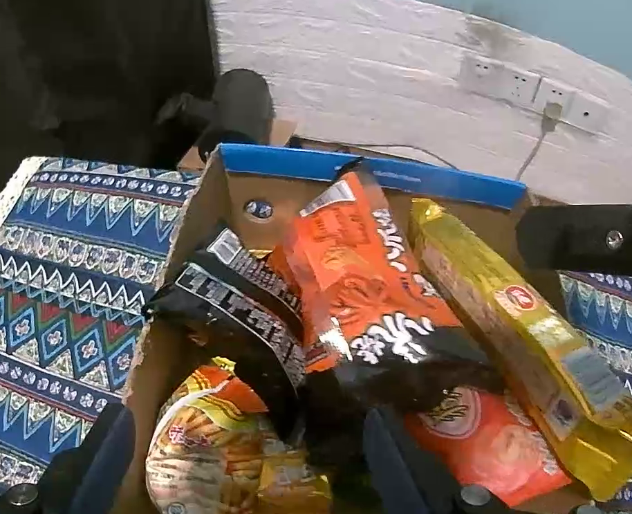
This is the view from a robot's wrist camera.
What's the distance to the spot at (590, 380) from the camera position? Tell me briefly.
The spot at (590, 380) lies at roughly 15.4 cm from the camera.

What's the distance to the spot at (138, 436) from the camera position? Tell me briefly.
The spot at (138, 436) lies at roughly 16.7 cm from the camera.

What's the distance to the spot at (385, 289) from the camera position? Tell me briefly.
The spot at (385, 289) lies at roughly 20.1 cm from the camera.

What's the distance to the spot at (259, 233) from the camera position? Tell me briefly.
The spot at (259, 233) lies at roughly 34.3 cm from the camera.

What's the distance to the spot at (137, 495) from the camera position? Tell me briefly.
The spot at (137, 495) lies at roughly 16.4 cm from the camera.

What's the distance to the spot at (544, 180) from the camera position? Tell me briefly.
The spot at (544, 180) lies at roughly 91.3 cm from the camera.

